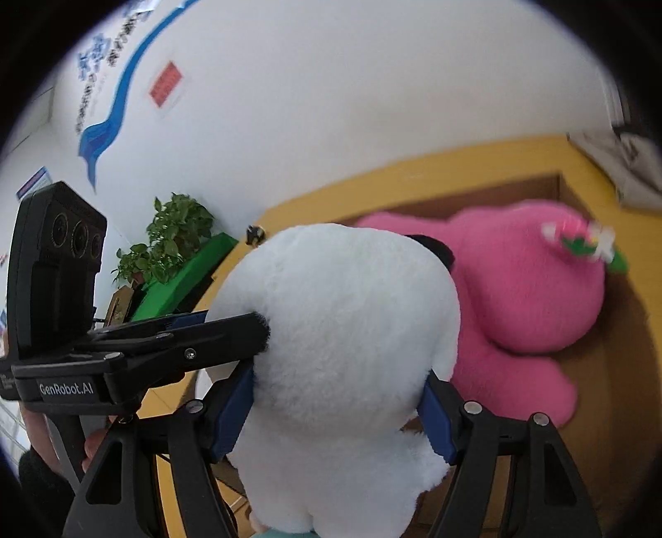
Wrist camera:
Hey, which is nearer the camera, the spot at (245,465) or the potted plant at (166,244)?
the spot at (245,465)
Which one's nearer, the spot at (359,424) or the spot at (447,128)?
the spot at (359,424)
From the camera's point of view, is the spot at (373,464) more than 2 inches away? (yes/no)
yes
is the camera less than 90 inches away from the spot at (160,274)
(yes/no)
yes
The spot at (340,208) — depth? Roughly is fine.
approx. 25 inches
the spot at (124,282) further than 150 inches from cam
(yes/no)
no
